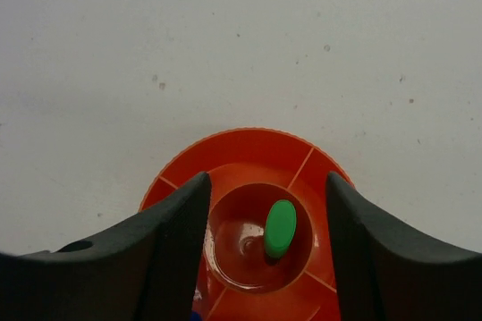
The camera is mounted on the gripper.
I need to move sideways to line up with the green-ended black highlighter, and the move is 0.6 cm to the right.
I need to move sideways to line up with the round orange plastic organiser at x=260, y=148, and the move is 0.8 cm to the left.
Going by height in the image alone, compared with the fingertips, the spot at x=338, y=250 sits lower.
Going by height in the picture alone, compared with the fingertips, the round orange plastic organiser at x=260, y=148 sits higher.
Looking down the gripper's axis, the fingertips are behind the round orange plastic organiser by 7.9 cm.
